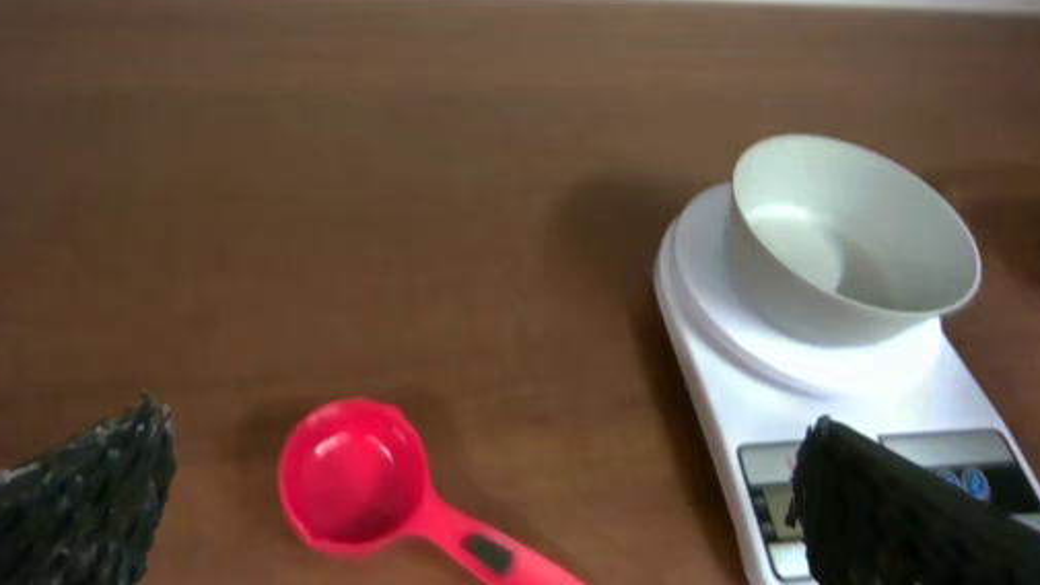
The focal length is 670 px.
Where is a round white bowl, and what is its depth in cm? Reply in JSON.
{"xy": [853, 254], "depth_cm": 36.9}
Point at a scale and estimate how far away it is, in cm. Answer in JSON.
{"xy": [771, 380], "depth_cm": 32.2}
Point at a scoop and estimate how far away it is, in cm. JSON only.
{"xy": [359, 495], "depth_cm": 27.8}
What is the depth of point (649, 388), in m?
0.34
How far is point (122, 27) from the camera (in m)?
0.50
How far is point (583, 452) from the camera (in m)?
0.31
